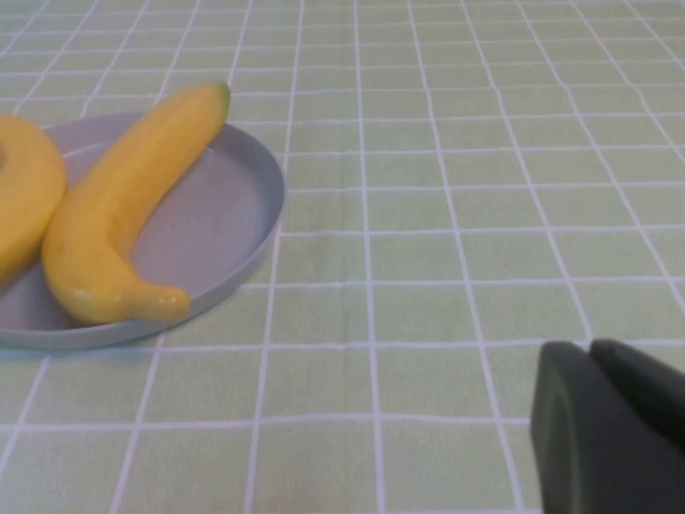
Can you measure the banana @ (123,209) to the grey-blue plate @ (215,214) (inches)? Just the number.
2.2
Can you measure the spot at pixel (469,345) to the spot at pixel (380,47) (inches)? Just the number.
13.9
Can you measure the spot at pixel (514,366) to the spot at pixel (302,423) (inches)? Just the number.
3.9
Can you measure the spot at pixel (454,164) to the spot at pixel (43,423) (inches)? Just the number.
11.1
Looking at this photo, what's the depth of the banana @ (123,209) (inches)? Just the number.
13.0
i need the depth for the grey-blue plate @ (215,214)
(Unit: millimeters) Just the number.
372
